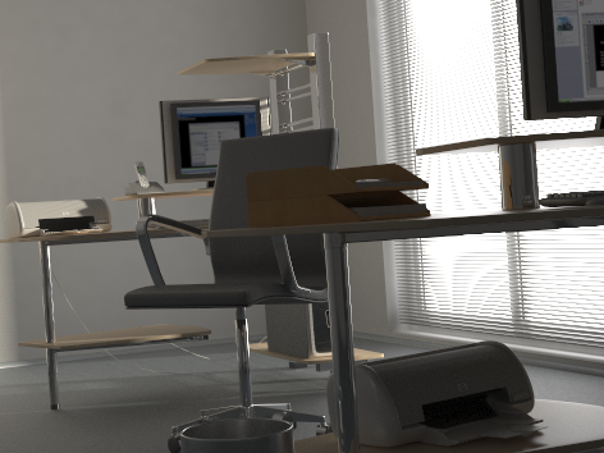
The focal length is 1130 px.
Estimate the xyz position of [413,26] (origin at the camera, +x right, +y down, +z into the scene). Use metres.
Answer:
(0.60, -1.08, 6.17)

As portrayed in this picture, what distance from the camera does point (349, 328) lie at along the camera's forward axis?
86.6 inches

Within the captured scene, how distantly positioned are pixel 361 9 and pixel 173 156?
74.7 inches

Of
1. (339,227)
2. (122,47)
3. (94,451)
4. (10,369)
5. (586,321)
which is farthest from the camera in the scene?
(122,47)

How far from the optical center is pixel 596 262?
4.88 meters

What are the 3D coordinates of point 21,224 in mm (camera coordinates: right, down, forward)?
(-1205, -8, 4808)

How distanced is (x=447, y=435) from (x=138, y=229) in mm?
1800

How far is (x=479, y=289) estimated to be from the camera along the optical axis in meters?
5.93

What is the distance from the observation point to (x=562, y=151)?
17.2 feet

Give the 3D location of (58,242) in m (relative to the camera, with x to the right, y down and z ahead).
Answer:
(-1.03, 0.07, 4.74)

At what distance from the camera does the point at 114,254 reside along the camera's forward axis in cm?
663

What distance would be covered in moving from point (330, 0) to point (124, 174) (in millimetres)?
1623

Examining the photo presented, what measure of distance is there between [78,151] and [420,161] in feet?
6.46

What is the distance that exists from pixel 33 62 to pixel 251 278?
3.00m

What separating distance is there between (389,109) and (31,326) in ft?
7.85

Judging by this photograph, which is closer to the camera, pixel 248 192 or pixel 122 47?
pixel 248 192

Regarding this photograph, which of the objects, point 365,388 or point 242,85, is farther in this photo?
point 242,85

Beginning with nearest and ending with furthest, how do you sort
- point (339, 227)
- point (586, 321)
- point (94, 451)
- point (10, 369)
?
point (339, 227) < point (94, 451) < point (586, 321) < point (10, 369)

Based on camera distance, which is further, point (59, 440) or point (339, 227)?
point (59, 440)

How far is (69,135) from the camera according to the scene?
21.4 ft

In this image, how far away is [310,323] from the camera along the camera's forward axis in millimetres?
4815

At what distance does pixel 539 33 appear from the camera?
103 inches

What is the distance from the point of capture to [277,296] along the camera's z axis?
11.7 feet
